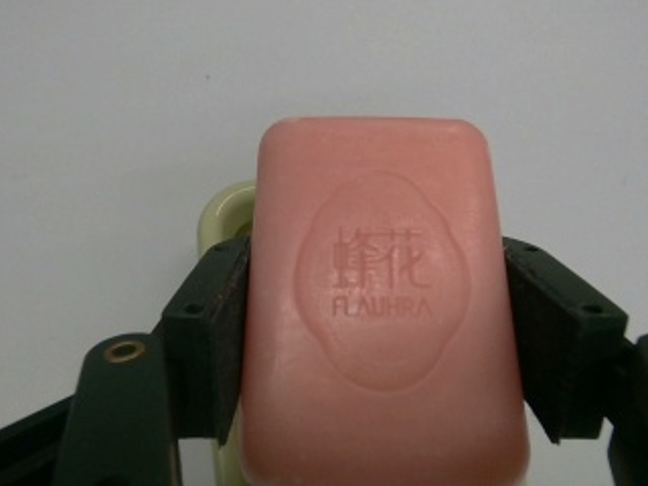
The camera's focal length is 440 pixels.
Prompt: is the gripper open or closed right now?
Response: partly open, jaws apart

Prompt: I want to know how far point (268, 25) is from the camera.
Response: 24.4cm

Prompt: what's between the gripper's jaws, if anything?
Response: a pink bar of soap

Prompt: how far is the dish at pixel (221, 213) from point (268, 25) in real life
Response: 14.5cm

Prompt: What's the straight distance from point (574, 302) over to point (292, 401)?
Response: 4.8cm

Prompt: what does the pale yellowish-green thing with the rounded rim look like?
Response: a small dish

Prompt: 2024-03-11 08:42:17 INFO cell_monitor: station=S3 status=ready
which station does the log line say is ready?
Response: the log line says station S3 is ready.

